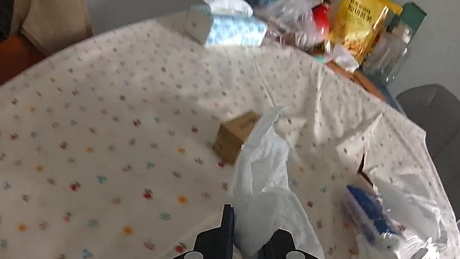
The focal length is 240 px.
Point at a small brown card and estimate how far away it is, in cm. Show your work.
Pixel: (234, 131)
Opposite edges: (219, 157), (244, 113)
Size in the image = sqrt((244 - 219)^2 + (157 - 113)^2) = 51 px
Physical size ≈ 4.6 cm
Distance from the camera = focal length * physical size / size in the image = 240 * 4.6 / 51 = 21.6 cm
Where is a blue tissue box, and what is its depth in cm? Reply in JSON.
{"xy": [210, 28], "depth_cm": 37.1}
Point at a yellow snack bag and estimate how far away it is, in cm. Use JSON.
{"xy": [363, 8], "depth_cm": 61.2}
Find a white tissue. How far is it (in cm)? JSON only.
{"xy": [221, 3], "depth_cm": 38.5}
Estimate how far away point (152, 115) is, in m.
0.227
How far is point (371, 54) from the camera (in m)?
0.718
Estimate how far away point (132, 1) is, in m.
1.009
